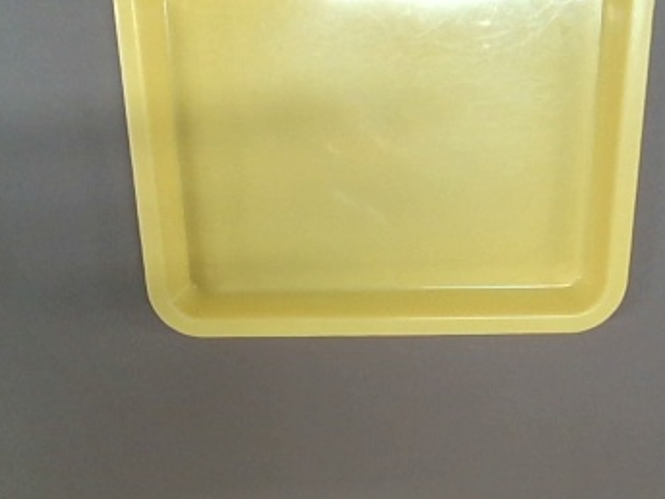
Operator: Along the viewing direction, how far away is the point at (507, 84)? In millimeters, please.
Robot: 496 mm.
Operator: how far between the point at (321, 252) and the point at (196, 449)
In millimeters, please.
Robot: 194 mm.
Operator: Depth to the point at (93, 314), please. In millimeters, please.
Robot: 563 mm.
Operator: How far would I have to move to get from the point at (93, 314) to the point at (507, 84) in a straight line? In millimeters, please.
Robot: 341 mm.
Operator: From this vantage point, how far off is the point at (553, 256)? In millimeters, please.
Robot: 528 mm.
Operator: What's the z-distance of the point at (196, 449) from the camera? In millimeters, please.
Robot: 591 mm.
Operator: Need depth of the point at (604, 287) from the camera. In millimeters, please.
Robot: 508 mm.
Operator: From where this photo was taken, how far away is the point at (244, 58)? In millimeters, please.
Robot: 502 mm.
